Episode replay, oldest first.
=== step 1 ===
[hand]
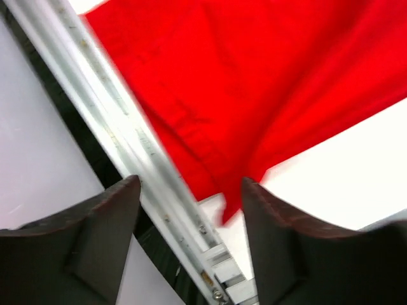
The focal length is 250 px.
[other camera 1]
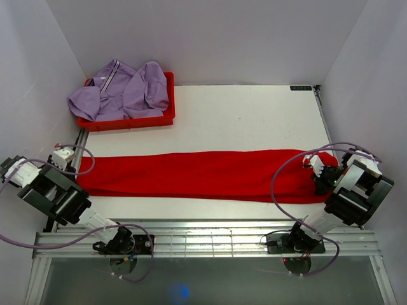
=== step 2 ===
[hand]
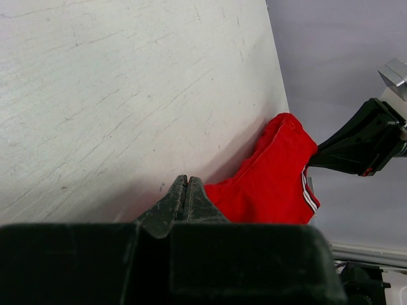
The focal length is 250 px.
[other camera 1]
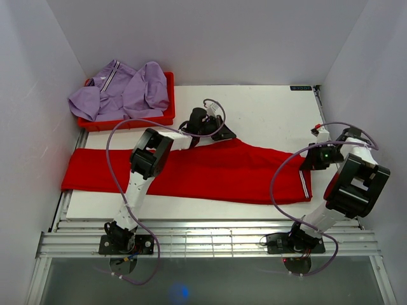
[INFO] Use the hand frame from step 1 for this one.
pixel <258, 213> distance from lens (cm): 11
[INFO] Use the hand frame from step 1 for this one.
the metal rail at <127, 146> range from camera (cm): 24
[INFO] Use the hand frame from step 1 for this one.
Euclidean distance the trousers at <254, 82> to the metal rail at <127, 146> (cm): 13
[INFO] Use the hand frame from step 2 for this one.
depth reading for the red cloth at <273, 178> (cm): 28
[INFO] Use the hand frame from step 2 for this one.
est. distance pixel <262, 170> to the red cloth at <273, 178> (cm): 2
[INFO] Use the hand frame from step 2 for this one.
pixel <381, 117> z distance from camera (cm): 33
